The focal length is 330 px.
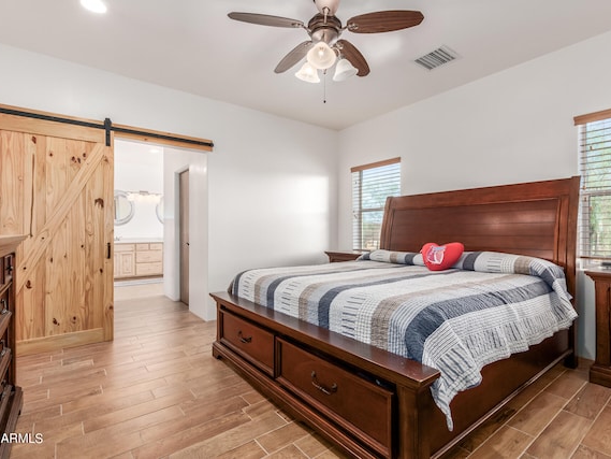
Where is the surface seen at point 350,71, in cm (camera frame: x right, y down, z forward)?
(34, -118, 245)

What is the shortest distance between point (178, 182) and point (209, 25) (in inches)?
121

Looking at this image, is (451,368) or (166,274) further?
(166,274)

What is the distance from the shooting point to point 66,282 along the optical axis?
3300 mm

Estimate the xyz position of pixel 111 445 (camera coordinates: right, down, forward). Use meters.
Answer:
(-1.02, 1.14, 1.76)

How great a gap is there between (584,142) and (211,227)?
3.97m

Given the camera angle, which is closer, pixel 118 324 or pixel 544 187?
pixel 544 187

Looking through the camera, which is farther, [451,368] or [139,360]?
[139,360]

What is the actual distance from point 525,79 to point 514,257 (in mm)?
1843

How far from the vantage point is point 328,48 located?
217 centimetres

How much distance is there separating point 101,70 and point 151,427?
341 centimetres

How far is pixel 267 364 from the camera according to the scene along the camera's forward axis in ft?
7.45

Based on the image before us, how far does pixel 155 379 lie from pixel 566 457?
8.54ft

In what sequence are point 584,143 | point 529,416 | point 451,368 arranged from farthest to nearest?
point 584,143 > point 529,416 > point 451,368

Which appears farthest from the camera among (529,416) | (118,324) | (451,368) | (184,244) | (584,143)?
(184,244)

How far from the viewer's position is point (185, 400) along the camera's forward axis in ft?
7.28

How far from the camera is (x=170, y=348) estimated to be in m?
3.19

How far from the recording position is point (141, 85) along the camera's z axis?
370 cm

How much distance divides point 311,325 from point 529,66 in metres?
3.29

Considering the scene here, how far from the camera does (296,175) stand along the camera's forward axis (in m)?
4.99

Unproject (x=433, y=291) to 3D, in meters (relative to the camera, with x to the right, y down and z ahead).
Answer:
(0.73, 0.36, 1.88)

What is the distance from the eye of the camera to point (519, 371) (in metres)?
2.04

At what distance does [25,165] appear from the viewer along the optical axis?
3105 millimetres
